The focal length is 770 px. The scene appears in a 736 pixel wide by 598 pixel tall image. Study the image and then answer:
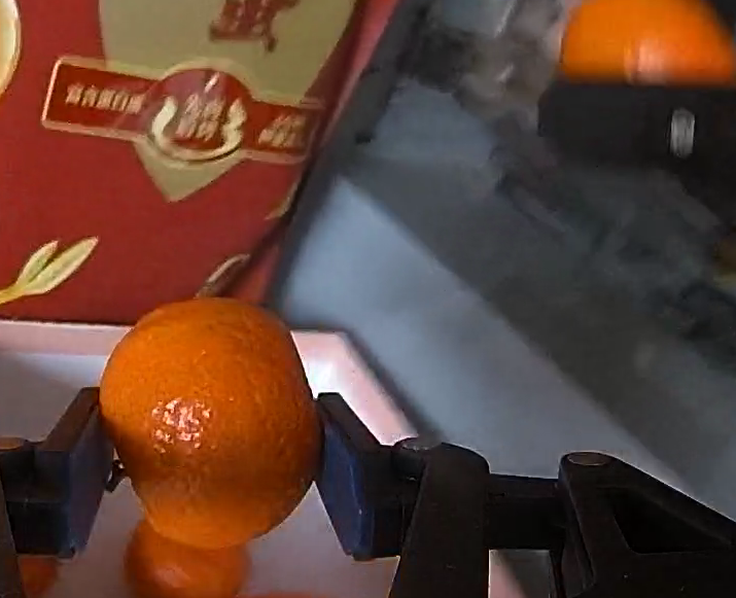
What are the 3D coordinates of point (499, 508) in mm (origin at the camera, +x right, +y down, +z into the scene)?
(18, 28, 101)

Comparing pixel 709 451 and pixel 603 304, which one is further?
pixel 603 304

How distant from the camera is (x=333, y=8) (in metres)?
0.289

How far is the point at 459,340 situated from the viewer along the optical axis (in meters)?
0.342

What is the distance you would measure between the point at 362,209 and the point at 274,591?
0.186 metres

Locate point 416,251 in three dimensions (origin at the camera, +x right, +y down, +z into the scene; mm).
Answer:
(23, -22, 357)

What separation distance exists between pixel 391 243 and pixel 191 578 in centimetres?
18.2

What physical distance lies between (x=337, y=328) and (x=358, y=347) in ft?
0.057

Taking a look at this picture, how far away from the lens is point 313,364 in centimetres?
36.9

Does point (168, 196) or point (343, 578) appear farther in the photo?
point (343, 578)

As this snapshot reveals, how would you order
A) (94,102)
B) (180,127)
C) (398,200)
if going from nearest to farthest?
(94,102) → (180,127) → (398,200)

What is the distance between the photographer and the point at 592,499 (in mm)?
88

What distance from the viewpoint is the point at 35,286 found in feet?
0.914

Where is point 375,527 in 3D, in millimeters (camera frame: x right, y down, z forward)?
(2, 34, 111)

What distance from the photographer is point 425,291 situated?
0.354 meters

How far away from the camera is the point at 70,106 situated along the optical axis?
248 millimetres

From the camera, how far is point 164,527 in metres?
0.132

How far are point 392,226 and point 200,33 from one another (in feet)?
0.464

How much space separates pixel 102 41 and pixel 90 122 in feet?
0.100

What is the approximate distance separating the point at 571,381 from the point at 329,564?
13.0 cm

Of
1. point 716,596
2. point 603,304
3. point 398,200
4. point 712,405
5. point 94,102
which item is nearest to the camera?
point 716,596

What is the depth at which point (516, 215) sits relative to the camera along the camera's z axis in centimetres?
38.8

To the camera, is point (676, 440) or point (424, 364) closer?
point (676, 440)
